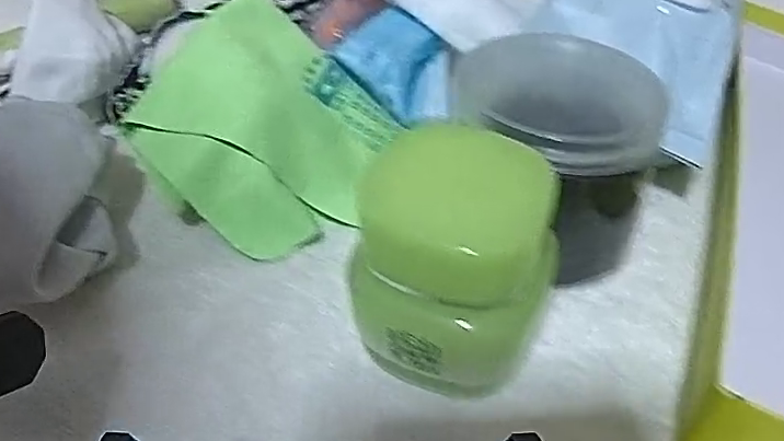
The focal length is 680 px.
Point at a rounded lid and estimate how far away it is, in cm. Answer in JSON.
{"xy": [453, 255], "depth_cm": 15.0}
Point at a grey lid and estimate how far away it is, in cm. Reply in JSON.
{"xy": [561, 107], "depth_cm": 18.9}
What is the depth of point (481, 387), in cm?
18.4
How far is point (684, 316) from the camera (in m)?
0.20
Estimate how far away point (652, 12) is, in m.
0.22
